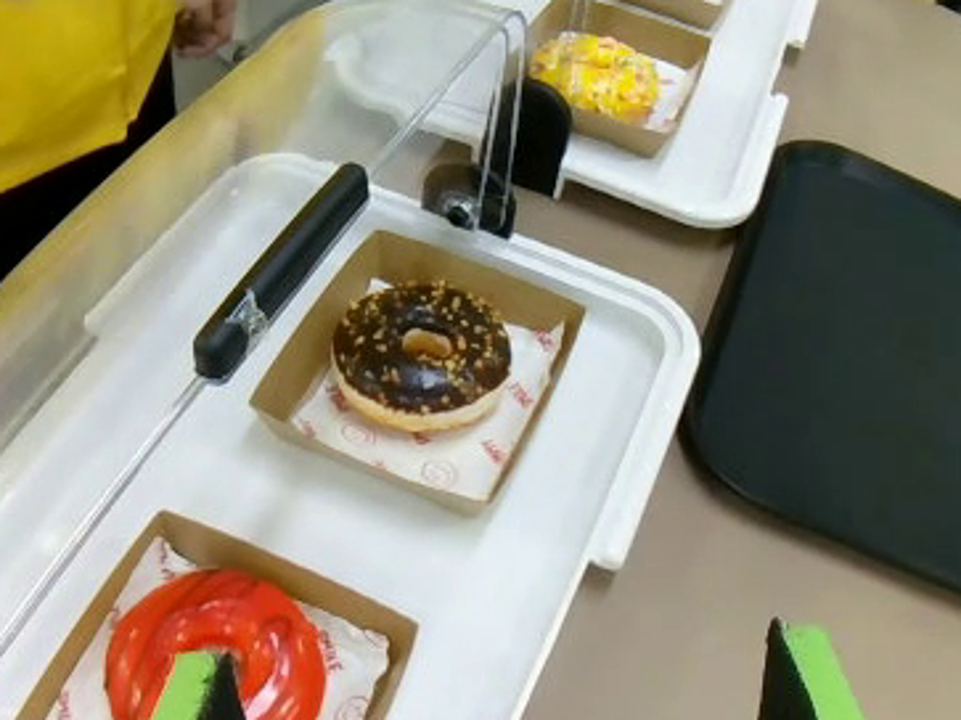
Of the two, the black tray near x=890, y=371 and the small square brown cardboard holder near x=202, y=543, the one nearest the camera is the small square brown cardboard holder.
A grasp on the chocolate donut near x=419, y=345 requires a jaw opening of about 90 mm.
Comparing the chocolate donut near x=419, y=345 with the red donut near x=226, y=610, the nearer to the camera is the red donut.
